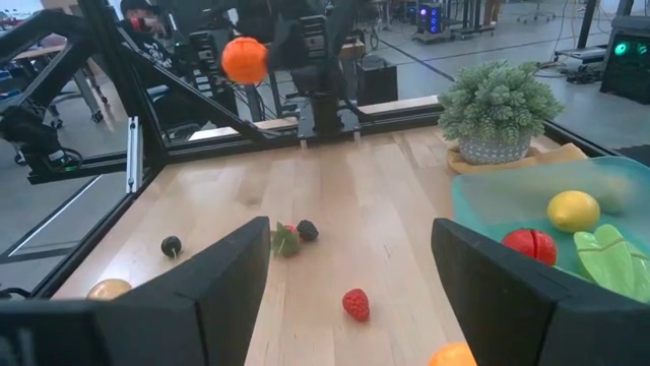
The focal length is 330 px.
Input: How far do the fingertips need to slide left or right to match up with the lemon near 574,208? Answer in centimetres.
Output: 24.4 to the right
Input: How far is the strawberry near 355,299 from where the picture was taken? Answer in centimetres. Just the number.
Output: 29.7
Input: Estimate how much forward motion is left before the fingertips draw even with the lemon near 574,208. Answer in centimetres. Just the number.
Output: 20.3
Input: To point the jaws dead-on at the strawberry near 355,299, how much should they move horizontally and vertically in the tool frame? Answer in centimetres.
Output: 1.8 to the right; 15.0 down
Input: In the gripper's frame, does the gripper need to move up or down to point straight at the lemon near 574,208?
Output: down
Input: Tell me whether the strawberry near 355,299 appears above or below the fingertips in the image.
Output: below
